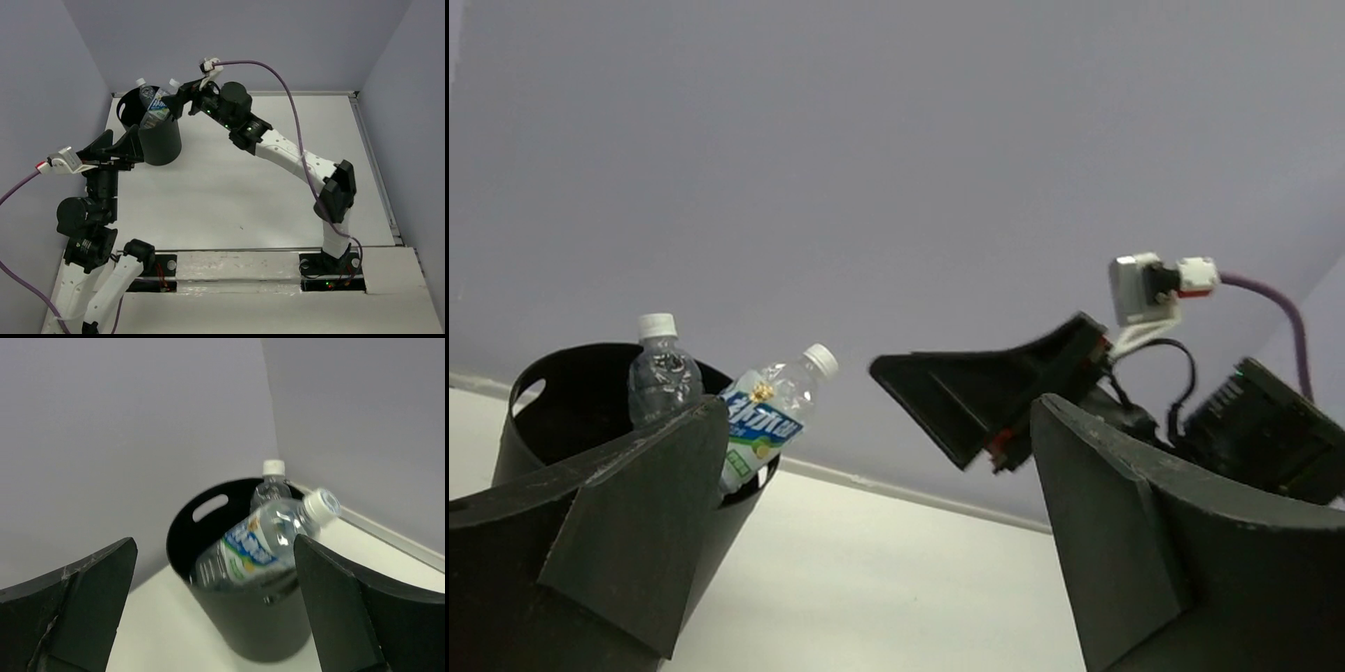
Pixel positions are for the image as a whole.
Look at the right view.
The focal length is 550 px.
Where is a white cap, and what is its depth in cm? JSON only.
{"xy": [657, 325], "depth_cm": 46.0}
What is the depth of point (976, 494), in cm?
98.7
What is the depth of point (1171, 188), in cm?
75.6
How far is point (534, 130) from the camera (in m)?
0.583
